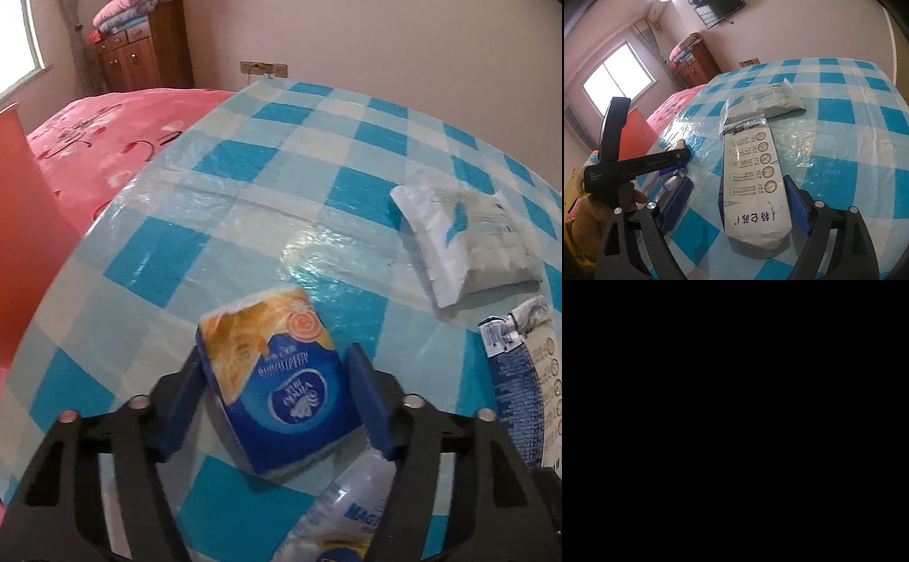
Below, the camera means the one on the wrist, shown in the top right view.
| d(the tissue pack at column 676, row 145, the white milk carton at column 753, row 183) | 18.7 centimetres |
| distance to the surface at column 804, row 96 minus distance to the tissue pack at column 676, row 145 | -4.4 centimetres |
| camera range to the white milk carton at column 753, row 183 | 10.5 centimetres |
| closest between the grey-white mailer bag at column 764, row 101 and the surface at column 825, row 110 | the surface at column 825, row 110 |
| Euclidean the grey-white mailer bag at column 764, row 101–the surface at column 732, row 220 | 16.7 centimetres |
